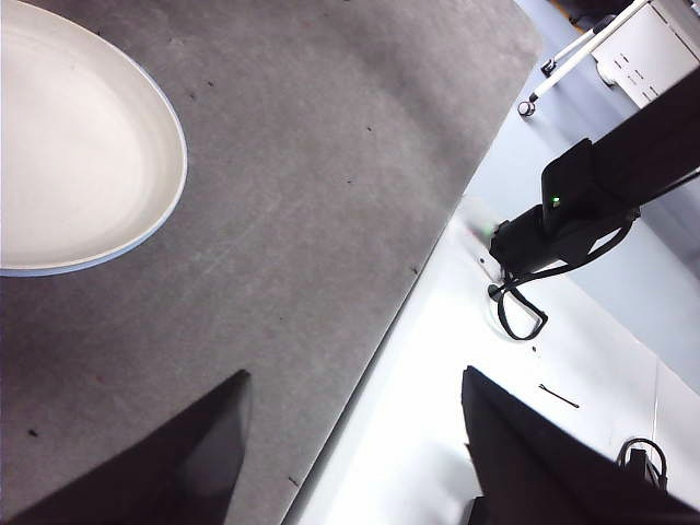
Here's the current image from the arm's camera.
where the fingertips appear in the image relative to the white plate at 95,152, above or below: below
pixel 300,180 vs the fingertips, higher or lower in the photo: higher
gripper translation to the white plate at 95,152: left: 18.3 cm, up: 2.2 cm, forward: 24.5 cm
